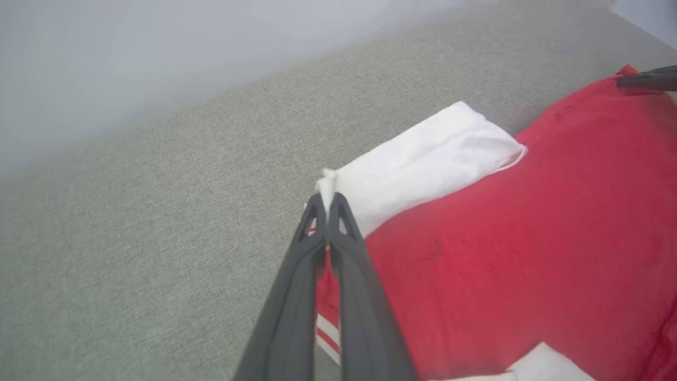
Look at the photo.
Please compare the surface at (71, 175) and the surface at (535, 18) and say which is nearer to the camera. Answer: the surface at (71, 175)
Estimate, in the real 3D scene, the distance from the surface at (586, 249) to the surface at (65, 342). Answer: 40.6 centimeters
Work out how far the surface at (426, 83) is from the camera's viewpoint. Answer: 30.1 centimeters
